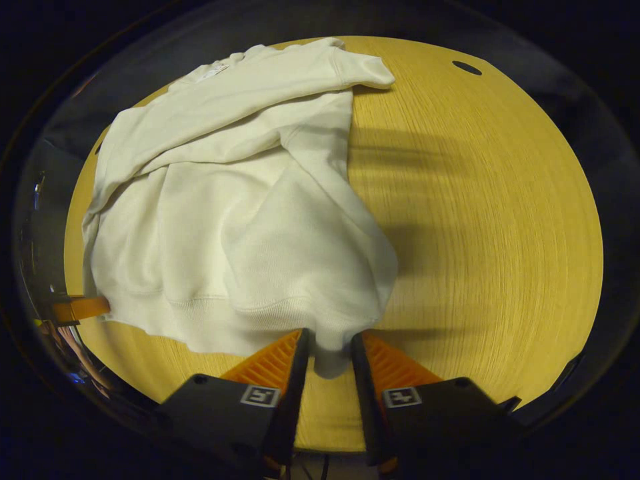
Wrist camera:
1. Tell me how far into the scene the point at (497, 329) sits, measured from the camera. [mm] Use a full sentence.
Looking through the camera, the point at (497, 329) is about 117 mm away.
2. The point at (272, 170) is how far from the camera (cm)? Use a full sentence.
The distance between the lens and the point at (272, 170) is 16.5 cm.
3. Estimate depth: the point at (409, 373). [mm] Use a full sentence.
The point at (409, 373) lies at roughly 78 mm from the camera.
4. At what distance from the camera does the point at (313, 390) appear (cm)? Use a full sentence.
The point at (313, 390) sits 13.7 cm from the camera.
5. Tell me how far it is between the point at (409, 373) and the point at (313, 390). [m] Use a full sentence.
As the crow flies, the point at (409, 373) to the point at (313, 390) is 0.102 m.
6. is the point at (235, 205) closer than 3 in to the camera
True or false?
false
